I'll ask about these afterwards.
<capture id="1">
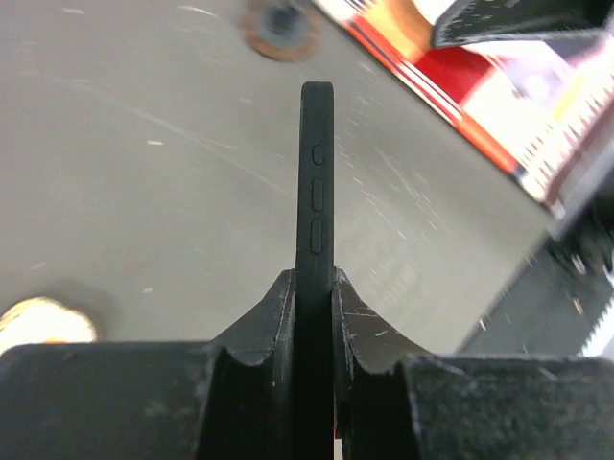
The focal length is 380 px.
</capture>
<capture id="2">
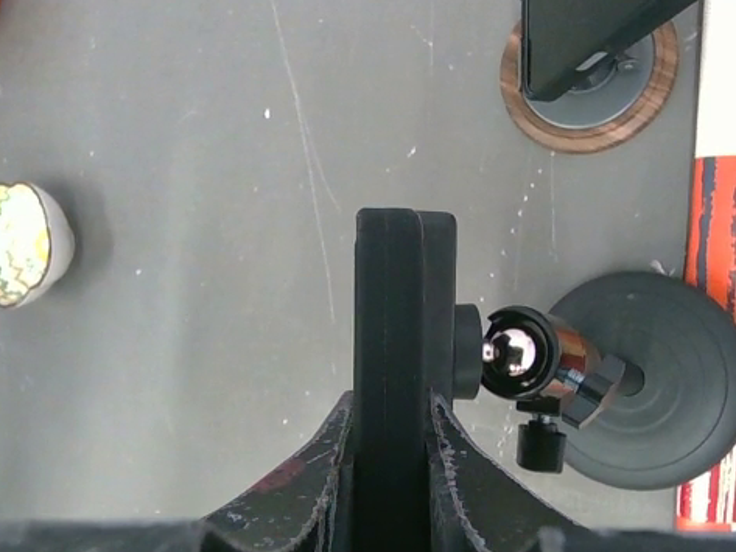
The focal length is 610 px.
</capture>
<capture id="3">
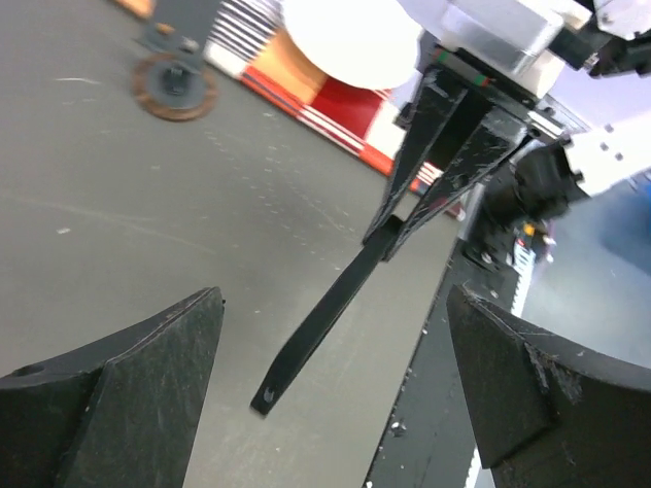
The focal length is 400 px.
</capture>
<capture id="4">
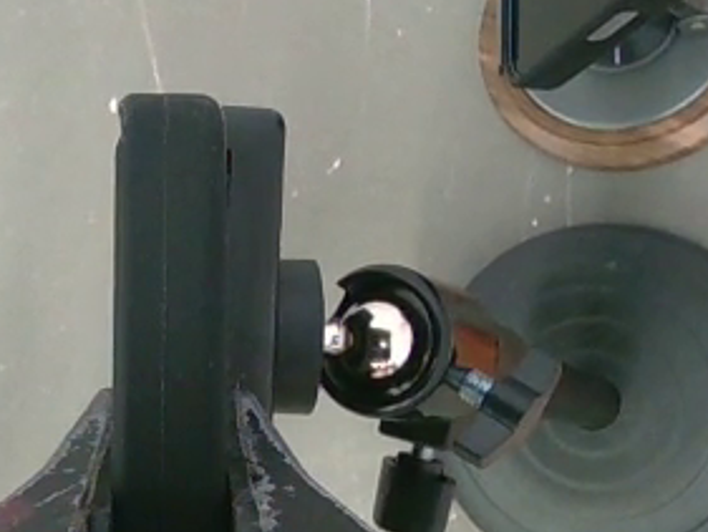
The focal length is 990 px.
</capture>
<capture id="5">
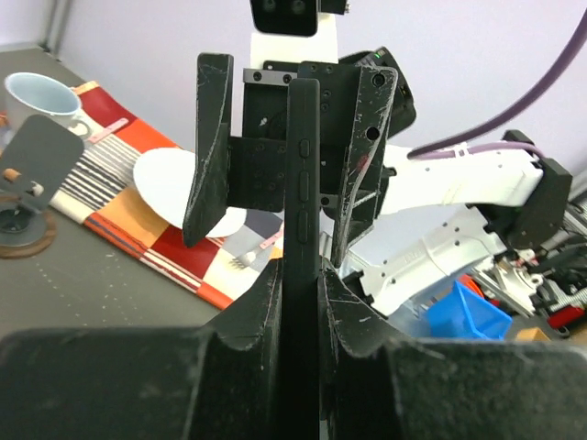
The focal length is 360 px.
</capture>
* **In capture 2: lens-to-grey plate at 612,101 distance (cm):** 32
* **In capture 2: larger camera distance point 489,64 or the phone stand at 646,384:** point 489,64
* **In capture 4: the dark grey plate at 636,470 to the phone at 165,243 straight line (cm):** 23
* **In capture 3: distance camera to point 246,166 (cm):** 49
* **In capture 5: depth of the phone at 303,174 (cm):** 12
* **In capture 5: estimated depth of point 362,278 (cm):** 54
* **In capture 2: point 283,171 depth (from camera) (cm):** 42
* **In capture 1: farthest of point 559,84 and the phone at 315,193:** point 559,84
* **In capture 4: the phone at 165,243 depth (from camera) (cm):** 11
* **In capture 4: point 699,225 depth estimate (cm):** 32
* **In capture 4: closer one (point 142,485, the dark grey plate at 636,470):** point 142,485
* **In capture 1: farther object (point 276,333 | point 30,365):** point 276,333
